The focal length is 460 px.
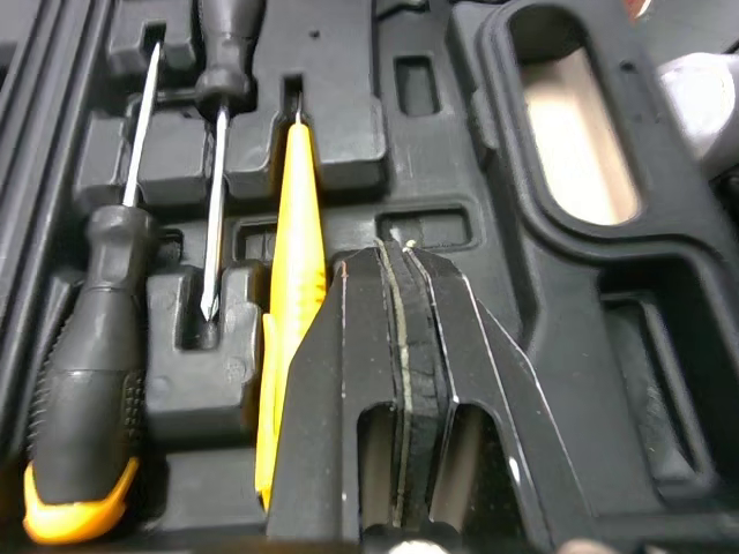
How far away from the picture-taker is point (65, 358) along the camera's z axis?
10.3 cm

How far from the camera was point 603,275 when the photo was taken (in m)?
0.12

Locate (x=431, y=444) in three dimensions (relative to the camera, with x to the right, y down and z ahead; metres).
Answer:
(0.008, 0.023, 0.060)

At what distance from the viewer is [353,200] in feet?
0.47

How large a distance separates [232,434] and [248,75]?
0.11m

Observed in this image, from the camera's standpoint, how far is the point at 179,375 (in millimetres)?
109

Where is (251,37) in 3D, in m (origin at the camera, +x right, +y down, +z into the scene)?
(-0.041, -0.083, 0.158)

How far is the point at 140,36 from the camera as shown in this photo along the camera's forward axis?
157mm

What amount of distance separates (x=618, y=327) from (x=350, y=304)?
0.09 m

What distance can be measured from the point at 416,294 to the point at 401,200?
0.248 ft

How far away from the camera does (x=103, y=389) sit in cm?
10.3

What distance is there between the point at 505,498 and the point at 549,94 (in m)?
0.15

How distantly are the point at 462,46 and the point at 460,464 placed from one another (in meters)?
0.14

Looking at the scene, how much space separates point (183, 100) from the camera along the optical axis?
16.0 cm

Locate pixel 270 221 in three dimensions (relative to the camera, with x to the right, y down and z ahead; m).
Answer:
(-0.031, -0.017, 0.142)

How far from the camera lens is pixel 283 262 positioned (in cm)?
11.9

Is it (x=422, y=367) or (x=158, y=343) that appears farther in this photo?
(x=158, y=343)

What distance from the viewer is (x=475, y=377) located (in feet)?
0.20

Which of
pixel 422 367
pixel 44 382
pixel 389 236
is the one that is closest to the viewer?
pixel 422 367

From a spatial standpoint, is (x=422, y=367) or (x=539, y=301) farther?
(x=539, y=301)

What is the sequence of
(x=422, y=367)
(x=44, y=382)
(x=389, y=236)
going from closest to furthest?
(x=422, y=367)
(x=44, y=382)
(x=389, y=236)

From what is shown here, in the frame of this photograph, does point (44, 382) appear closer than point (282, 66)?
Yes

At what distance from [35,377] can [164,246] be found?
0.05 metres
